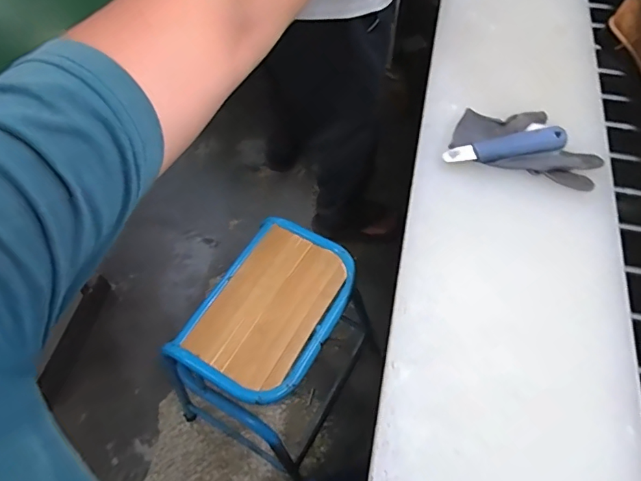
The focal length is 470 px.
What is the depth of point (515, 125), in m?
0.613
